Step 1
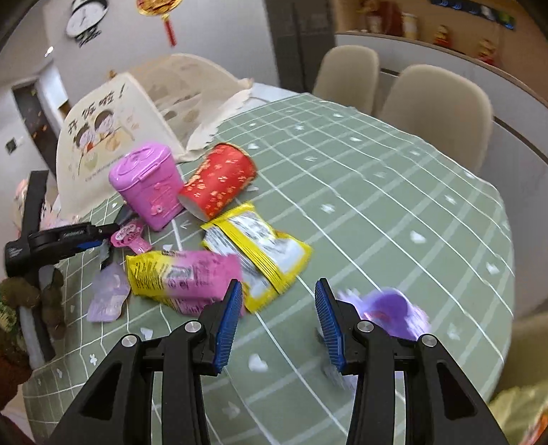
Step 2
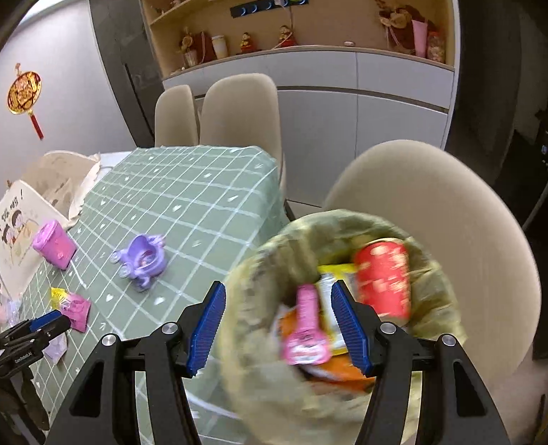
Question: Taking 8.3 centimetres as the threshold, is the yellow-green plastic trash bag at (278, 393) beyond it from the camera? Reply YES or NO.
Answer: YES

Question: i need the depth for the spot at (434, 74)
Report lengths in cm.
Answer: 56.0 centimetres

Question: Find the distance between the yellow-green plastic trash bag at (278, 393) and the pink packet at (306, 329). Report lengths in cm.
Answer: 10.1 centimetres

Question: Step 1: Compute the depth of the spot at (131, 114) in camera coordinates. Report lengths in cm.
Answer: 32.6 centimetres

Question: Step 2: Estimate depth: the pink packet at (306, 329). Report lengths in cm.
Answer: 21.9 centimetres

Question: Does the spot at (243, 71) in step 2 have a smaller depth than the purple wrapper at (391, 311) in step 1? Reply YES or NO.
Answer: NO

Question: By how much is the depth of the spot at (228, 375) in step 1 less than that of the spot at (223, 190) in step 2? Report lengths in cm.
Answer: 24.1 centimetres

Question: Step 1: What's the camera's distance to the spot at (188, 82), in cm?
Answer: 49.8 centimetres

